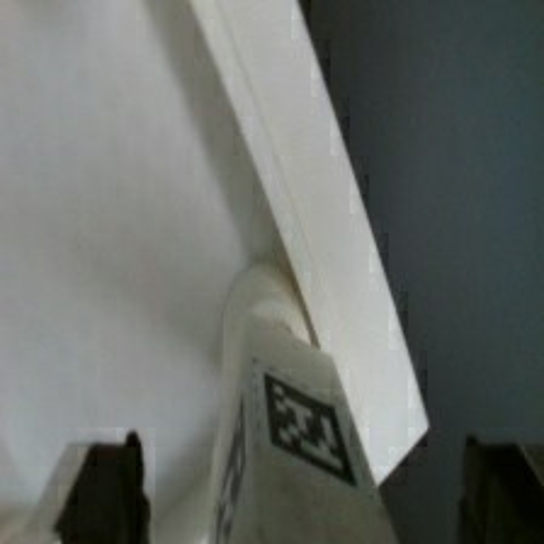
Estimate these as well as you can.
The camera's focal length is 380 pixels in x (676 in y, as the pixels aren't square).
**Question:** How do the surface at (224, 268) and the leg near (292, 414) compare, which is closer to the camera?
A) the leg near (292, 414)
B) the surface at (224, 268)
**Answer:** A)

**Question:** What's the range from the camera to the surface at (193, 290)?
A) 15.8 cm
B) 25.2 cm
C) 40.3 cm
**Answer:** A)

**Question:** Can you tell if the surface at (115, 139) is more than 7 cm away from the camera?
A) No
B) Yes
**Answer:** B)

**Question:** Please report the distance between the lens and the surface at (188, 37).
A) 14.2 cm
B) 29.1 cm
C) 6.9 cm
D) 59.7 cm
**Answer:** A)

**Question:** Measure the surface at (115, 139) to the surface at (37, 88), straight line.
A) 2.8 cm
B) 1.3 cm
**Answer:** A)

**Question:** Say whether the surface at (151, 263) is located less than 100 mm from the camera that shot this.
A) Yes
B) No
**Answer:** B)

